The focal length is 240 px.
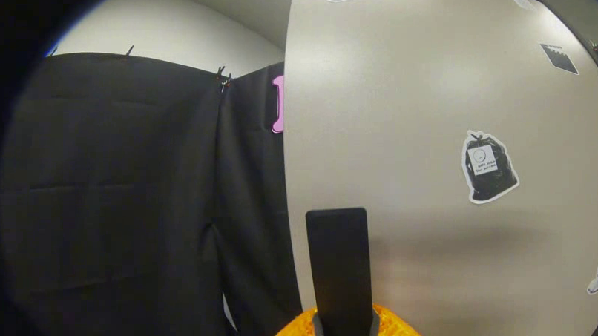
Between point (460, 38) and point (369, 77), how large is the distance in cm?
9.8

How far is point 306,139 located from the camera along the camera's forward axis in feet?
0.590

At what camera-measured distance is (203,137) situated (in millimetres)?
1072

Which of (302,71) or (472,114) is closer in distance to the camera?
(472,114)

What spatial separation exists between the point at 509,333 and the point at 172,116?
129.6 cm

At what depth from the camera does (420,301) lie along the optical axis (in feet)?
0.423

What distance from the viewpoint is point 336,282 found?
0.109 m

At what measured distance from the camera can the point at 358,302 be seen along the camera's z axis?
104mm

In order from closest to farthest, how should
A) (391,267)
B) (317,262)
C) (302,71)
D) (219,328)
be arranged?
(317,262) → (391,267) → (302,71) → (219,328)

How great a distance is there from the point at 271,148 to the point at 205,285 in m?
0.766

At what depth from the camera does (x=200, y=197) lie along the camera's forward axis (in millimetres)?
1000

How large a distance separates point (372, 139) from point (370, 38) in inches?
4.35

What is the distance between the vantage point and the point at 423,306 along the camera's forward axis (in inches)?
5.01

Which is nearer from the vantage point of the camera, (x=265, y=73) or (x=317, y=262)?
(x=317, y=262)

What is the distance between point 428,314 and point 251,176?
2.994 ft

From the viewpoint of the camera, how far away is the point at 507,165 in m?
0.119

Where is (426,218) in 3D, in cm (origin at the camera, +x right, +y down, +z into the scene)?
(8.5, 3.7, 13.8)

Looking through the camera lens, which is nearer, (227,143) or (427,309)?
(427,309)

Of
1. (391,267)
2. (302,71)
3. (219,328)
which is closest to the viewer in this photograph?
(391,267)

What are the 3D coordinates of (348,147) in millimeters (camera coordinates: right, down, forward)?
(35, -17, 167)

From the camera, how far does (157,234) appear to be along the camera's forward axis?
0.933 meters

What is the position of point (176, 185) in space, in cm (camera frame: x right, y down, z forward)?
(-58.8, 6.5, 101.9)

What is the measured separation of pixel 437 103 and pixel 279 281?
2.973 feet
